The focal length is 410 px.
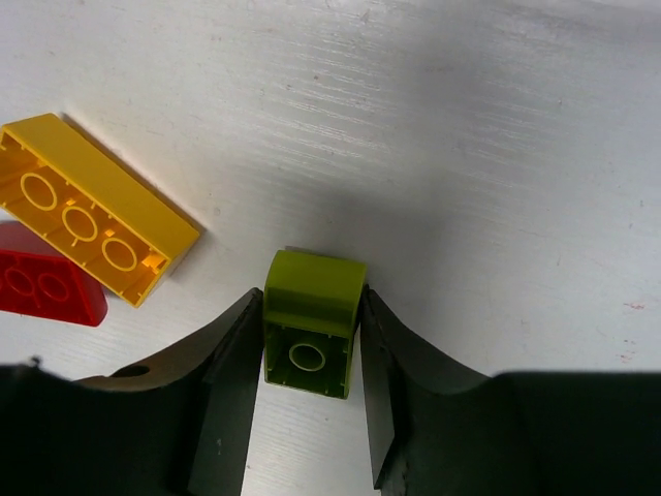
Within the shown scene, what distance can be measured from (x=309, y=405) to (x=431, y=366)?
122mm

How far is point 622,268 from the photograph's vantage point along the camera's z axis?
12.2 cm

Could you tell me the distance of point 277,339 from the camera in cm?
14.2

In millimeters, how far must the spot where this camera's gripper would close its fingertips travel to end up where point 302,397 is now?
62

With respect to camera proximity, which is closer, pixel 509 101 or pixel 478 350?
pixel 509 101

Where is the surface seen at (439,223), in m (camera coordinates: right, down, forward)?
(0.035, -0.010, 0.129)

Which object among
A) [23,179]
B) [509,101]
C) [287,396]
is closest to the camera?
[509,101]

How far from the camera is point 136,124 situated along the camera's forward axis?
0.445 ft

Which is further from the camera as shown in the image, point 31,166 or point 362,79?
point 31,166

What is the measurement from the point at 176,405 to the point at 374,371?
51 millimetres

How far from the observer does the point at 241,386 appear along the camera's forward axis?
4.01 inches

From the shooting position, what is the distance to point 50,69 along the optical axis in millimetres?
133

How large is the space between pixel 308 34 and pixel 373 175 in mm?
44

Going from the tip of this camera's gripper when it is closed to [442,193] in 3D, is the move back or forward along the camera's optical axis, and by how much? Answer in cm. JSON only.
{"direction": "back", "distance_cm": 2.6}

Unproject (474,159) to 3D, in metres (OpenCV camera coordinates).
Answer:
(0.042, -0.027, 0.117)

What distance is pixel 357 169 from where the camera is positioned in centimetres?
12.6

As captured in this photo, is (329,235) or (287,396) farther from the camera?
(287,396)

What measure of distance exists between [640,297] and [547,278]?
0.028m

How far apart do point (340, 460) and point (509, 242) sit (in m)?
0.143

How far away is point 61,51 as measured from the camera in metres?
0.129

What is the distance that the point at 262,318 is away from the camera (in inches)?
5.19

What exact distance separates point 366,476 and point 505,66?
194 mm

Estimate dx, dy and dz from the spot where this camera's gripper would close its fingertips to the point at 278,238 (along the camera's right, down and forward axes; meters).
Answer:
(-0.013, -0.022, -0.004)

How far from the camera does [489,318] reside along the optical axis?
14.2 centimetres

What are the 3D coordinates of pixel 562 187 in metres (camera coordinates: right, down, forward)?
(0.066, -0.019, 0.115)

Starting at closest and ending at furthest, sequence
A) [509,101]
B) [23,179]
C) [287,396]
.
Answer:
1. [509,101]
2. [23,179]
3. [287,396]

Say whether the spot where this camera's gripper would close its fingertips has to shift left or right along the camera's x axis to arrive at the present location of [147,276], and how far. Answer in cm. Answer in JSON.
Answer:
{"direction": "left", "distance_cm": 6.0}
